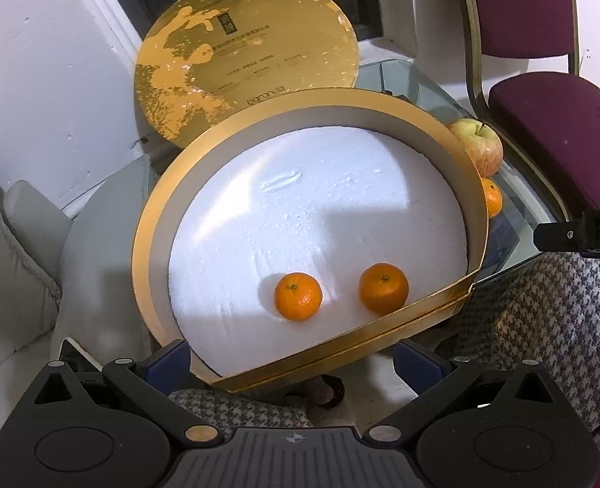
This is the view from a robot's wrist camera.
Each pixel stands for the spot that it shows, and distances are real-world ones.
I'd like to know the distance between the spot at x=258, y=350 and the spot at x=42, y=179.
Answer: 23.4 in
Any idea how far the spot at x=381, y=51 is from the spot at x=290, y=18?
Answer: 10.4 in
camera to the spot at x=385, y=261 distance pls
Answer: 11.5 in
Range to the spot at x=381, y=51?
Answer: 22.6 in
how far away is the spot at x=258, y=350 from the camera in this shot
Answer: 10.9 in
Give me the range from the camera to the spot at x=42, y=179.
Answer: 19.1 in
Compute the depth of the spot at x=522, y=346 in camera coordinates.
Answer: 9.6 in
Could you figure out which of the spot at x=290, y=18 and the spot at x=67, y=384 is farther away?
Answer: the spot at x=290, y=18
